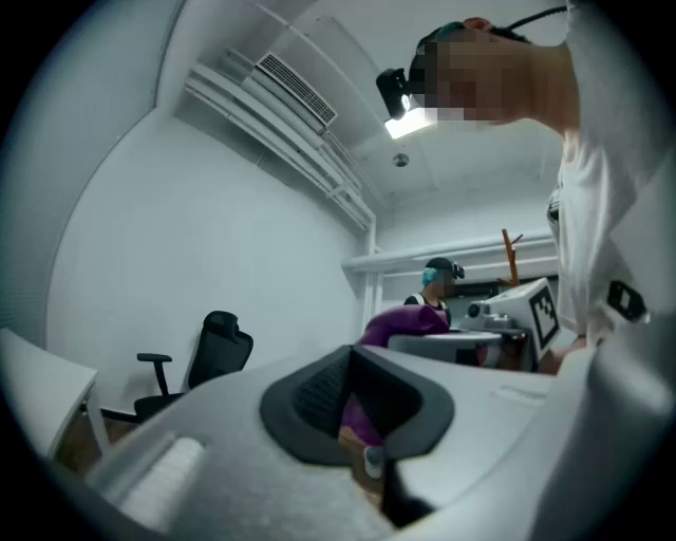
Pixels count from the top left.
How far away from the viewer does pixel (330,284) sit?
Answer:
Its depth is about 2.33 m.
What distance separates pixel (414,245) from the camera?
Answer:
It's about 2.34 m away.
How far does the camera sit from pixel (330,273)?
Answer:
Maybe 2.35 m.
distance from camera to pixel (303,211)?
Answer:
About 2.08 m.
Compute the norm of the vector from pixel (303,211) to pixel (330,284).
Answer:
That's roughly 1.10 m.
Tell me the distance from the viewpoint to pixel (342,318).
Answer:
Its depth is about 2.46 m.
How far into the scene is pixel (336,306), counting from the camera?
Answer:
About 2.39 m from the camera.
